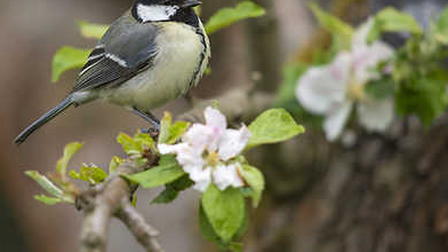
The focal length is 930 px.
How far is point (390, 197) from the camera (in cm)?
59.8
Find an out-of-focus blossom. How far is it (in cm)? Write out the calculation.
Location: (348, 86)
Endpoints: (325, 132), (373, 21)
Size in the image = sqrt((373 - 325)^2 + (132 - 21)^2) = 121 px
Physical size: about 7.0 cm
Distance from the camera = focal length * physical size / size in the image = 930 * 7.0 / 121 = 53.8 cm
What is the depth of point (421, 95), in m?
0.51
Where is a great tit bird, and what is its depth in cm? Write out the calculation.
Location: (143, 55)
Endpoints: (15, 142), (200, 2)
Size in the image = sqrt((200 - 15)^2 + (142 - 2)^2) = 232 px
Physical size: about 12.0 cm
Distance from the camera = focal length * physical size / size in the image = 930 * 12.0 / 232 = 48.1 cm
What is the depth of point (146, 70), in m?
0.48
